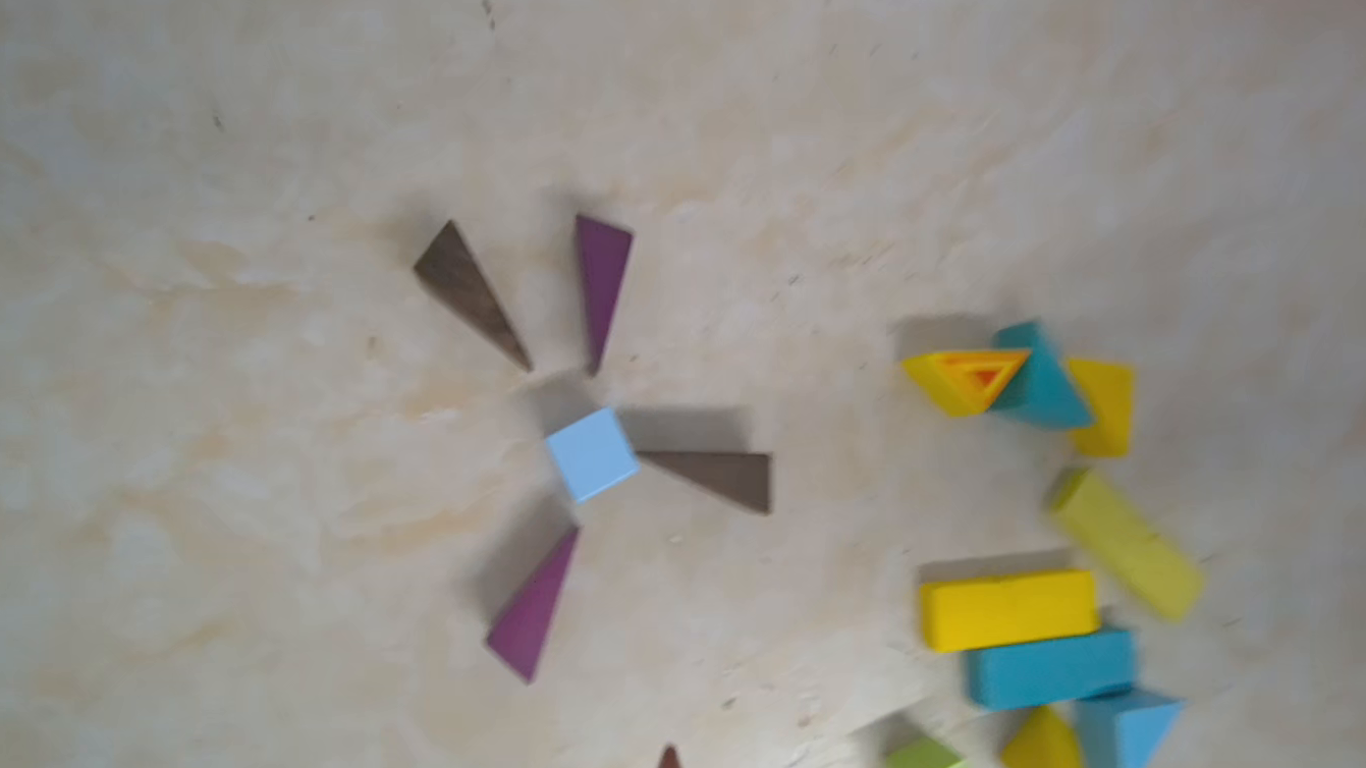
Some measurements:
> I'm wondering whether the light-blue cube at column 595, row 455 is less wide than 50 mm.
yep
